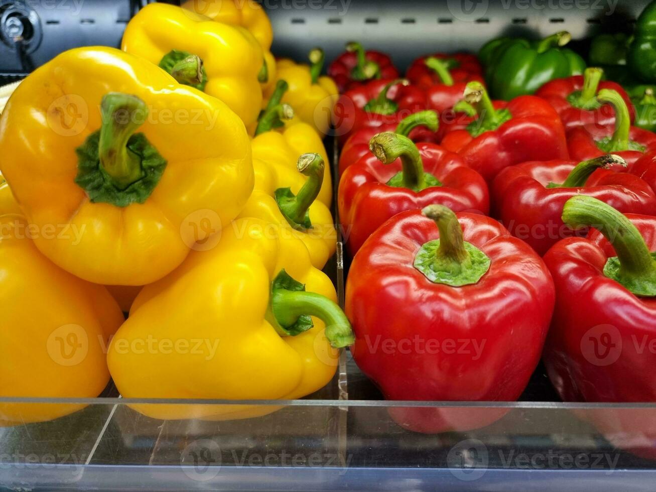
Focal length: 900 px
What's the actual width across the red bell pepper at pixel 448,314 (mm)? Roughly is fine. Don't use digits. Eighty-six millimetres.
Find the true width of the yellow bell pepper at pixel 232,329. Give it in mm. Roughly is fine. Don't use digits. Seventy-four millimetres.
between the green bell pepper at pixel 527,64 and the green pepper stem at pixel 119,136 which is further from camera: The green bell pepper.
